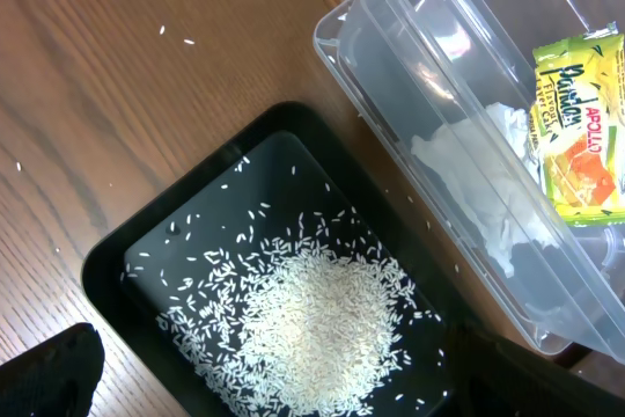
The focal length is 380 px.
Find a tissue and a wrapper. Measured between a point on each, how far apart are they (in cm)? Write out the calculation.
Tissue: pixel (487, 197), depth ≈ 24.3 cm
Wrapper: pixel (586, 129), depth ≈ 25.5 cm
Difference across the image ≈ 8.9 cm
Depth difference = 25.5 − 24.3 = 1.2 cm
Total distance = √(difference across the image² + depth difference²) = √(8.9² + 1.2²) = 9.0 cm
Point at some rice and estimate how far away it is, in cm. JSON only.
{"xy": [320, 319], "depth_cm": 27.8}
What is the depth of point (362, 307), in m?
0.286
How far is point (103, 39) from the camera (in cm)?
27.3
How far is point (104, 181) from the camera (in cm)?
27.0
